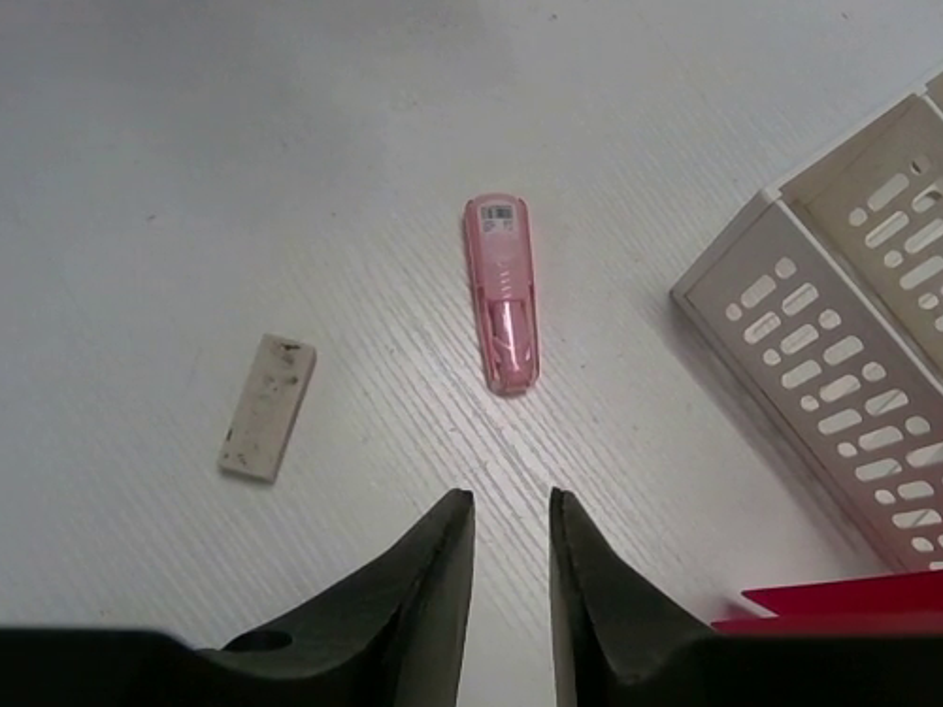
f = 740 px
**Could you estimate how far the grey eraser is from the camera?**
10.9 inches

**Give me the width of the pink marker, please.**
1.0 inches

**How long is the grey eraser, as best you can tell?**
2.2 inches

**I'm curious how wide the grey eraser is.**
0.9 inches

**Okay, and how long is the pink marker?**
3.4 inches

